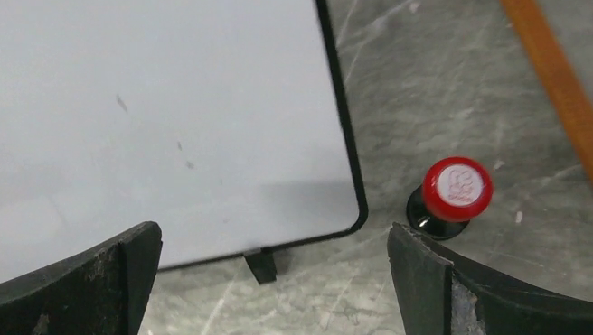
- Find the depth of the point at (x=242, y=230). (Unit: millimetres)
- It's roughly 253 millimetres from the lens.
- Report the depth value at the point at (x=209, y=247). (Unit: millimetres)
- Maybe 261 millimetres.
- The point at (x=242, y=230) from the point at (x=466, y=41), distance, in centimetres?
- Around 22.9 centimetres.
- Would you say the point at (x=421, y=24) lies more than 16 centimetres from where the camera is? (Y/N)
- Y
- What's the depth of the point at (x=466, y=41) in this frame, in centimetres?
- The point at (x=466, y=41) sits about 31.6 centimetres away.
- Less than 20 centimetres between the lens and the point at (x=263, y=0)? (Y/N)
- Y
